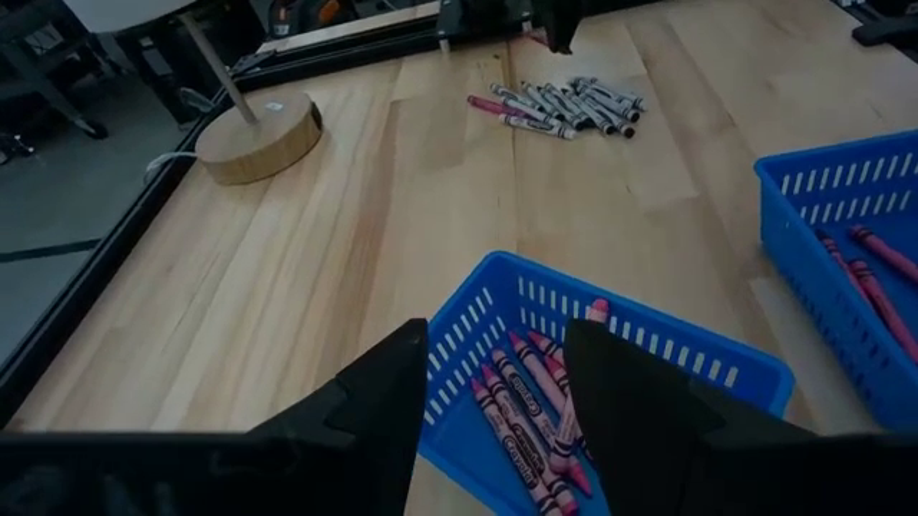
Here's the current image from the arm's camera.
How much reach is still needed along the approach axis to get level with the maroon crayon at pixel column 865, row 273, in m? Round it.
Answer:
0.14 m.
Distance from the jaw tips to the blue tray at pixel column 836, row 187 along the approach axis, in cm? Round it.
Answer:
18 cm.
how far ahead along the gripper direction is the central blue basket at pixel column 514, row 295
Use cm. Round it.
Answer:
15 cm.
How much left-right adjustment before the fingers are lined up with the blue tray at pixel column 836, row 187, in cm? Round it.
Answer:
Right 21 cm.
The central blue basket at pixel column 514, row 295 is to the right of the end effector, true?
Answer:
Yes.
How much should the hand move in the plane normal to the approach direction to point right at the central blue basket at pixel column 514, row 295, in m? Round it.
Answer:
Right 0.02 m, down 0.06 m.
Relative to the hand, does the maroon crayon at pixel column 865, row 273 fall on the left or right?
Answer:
Right.
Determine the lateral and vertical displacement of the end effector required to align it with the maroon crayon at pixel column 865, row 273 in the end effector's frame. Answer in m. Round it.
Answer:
Right 0.21 m, down 0.04 m.
